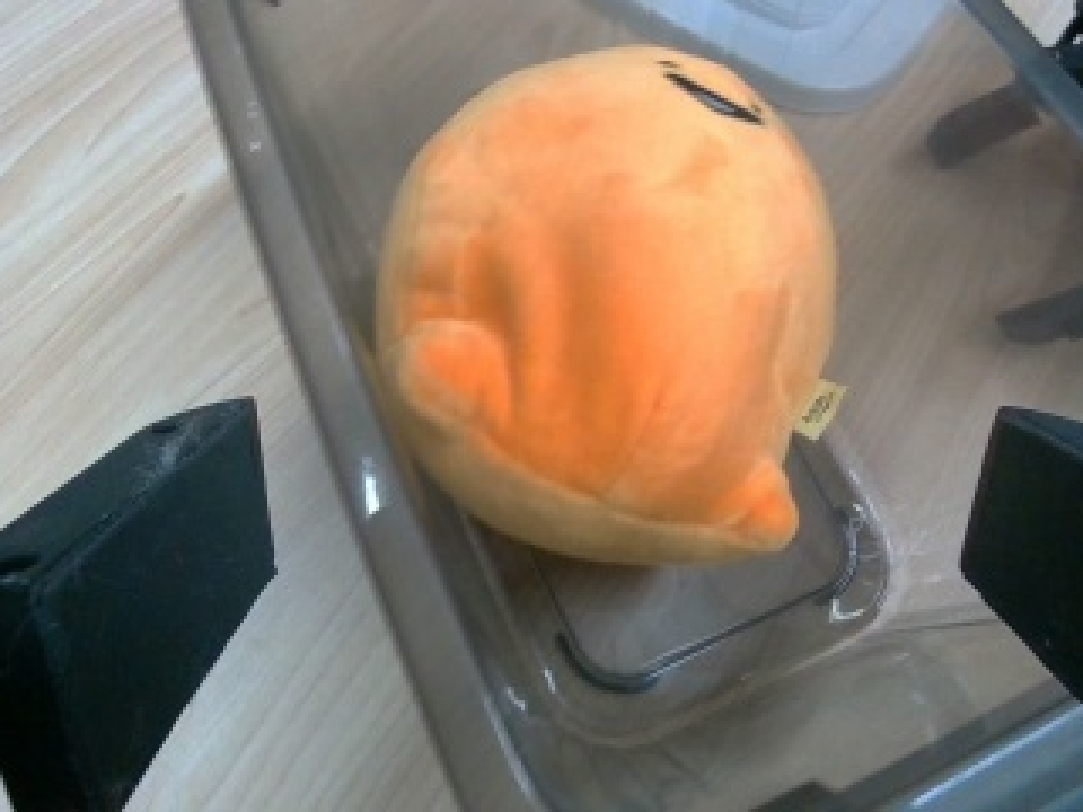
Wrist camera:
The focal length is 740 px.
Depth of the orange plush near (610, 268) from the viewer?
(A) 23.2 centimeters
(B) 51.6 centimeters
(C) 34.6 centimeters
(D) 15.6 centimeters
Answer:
D
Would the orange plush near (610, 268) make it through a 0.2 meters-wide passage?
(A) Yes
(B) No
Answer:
A
